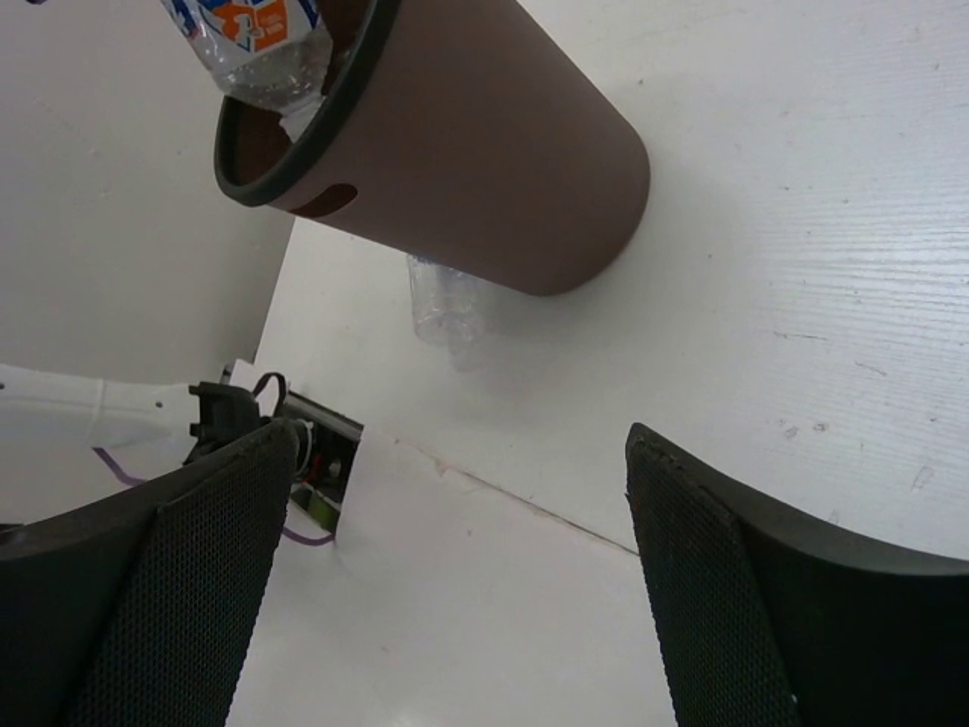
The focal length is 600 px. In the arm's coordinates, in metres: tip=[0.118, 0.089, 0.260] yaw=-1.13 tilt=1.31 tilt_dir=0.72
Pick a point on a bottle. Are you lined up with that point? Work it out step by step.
Bottle: at (264, 49)
Spot straight below the gripper: (804, 504)
Offset right in the image ≈ -0.152 m
Offset up in the image ≈ 0.230 m
Image right, in the arm's axes = (cos(yaw), sin(yaw)) = (cos(-1.13), sin(-1.13)) = (0.427, -0.904)
Image up, in the arm's axes = (-sin(yaw), cos(yaw)) = (0.904, 0.427)
Move = offset right × image right + offset up × image up = -0.152 × (0.427, -0.904) + 0.230 × (0.904, 0.427) = (0.143, 0.236) m
Goal = tip + move = (0.118, 0.089) + (0.143, 0.236) = (0.261, 0.325) m
Distance to move = √(0.143² + 0.236²) = 0.276 m
Lined up (within 0.02 m)? 0.276 ≥ 0.02, so no
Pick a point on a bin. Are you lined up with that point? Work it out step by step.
Bin: at (459, 147)
Spot straight below the gripper: (804, 504)
Offset right in the image ≈ -0.087 m
Offset up in the image ≈ 0.178 m
Image right, in the arm's axes = (cos(yaw), sin(yaw)) = (cos(-1.13), sin(-1.13)) = (0.427, -0.904)
Image up, in the arm's axes = (-sin(yaw), cos(yaw)) = (0.904, 0.427)
Move = offset right × image right + offset up × image up = -0.087 × (0.427, -0.904) + 0.178 × (0.904, 0.427) = (0.124, 0.155) m
Goal = tip + move = (0.118, 0.089) + (0.124, 0.155) = (0.242, 0.244) m
Distance to move = √(0.124² + 0.155²) = 0.198 m
Lined up (within 0.02 m)? 0.198 ≥ 0.02, so no
